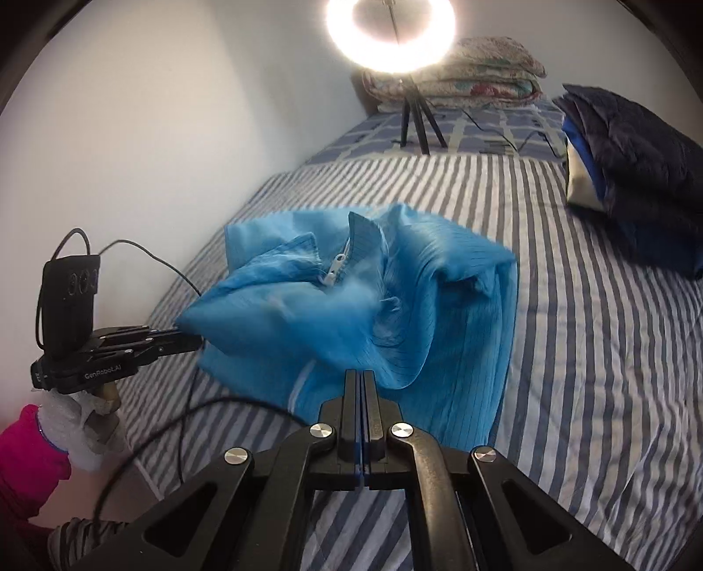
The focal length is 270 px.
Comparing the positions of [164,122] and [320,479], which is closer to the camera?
[320,479]

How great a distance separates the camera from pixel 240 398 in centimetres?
25.1

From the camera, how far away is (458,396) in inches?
7.11

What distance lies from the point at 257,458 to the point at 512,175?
0.508 meters

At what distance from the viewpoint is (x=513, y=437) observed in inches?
6.03

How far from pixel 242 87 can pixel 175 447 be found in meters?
0.845

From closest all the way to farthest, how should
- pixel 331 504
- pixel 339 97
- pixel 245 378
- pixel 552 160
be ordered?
1. pixel 331 504
2. pixel 245 378
3. pixel 552 160
4. pixel 339 97

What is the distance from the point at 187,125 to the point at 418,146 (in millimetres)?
574

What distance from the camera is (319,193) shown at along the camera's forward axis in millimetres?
496

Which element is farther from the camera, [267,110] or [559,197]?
[267,110]

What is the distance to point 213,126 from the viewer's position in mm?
535

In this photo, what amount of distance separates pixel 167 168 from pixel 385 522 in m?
0.731

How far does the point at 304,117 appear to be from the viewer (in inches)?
30.27

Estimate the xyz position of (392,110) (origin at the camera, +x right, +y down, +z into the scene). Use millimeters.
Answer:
(191, -838, 972)

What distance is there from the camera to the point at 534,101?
684 mm

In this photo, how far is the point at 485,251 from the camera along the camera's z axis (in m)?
0.225

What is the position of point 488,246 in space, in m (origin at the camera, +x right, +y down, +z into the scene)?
(0.132, -0.052, 0.231)
